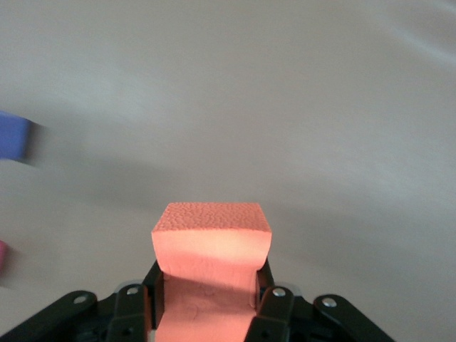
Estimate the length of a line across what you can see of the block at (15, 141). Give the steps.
Actual size ~ 6.2 cm
Edge pixels: (15, 116), (15, 159)
Size in the image = 159 - 116 = 43 px
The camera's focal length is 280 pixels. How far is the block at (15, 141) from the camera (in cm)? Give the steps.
Depth = focal length * actual size / size in the image = 280 * 6.2 / 43 = 40.4 cm
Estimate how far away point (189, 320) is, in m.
0.140
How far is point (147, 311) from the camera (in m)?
0.097
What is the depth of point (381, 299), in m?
0.405
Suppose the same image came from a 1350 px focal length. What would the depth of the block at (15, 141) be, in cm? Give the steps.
Depth = focal length * actual size / size in the image = 1350 * 6.2 / 43 = 194.7 cm
